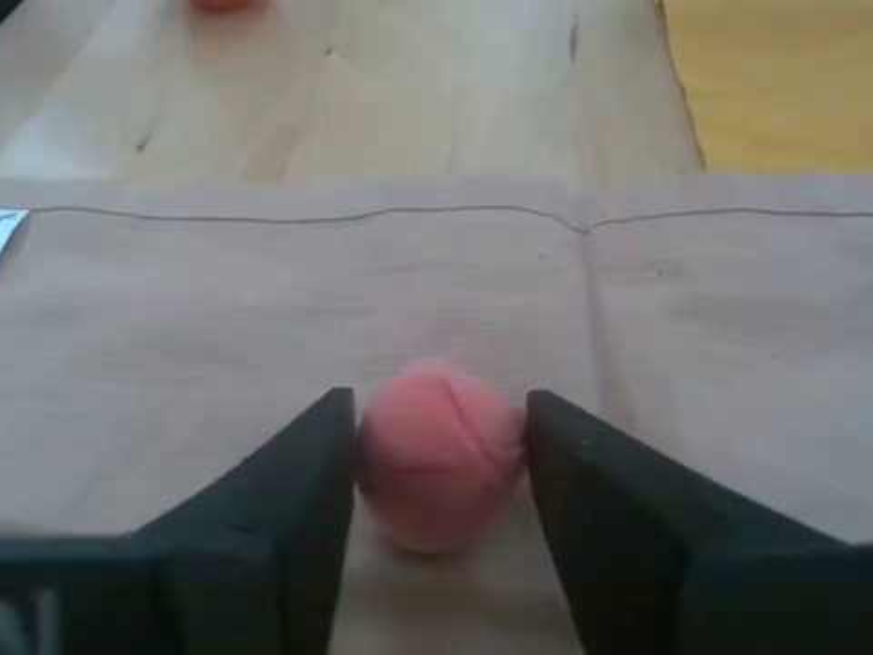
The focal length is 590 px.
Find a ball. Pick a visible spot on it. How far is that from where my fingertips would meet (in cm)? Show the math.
Where the fingertips would meet: at (447, 424), depth ≈ 10.9 cm
Ball: at (439, 446), depth ≈ 9.3 cm
Ahead = object depth − fingertip depth = 9.3 − 10.9 = -1.6 cm
Right of the fingertips ≈ -0.3 cm
Down from the fingertips ≈ 0.1 cm
Distance = √(ahead² + right² + down²) = √((-1.6)² + (-0.3)² + 0.1²) = 1.6 cm
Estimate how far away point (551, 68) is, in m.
0.198
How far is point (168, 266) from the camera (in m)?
0.154
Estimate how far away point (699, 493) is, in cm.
6.7
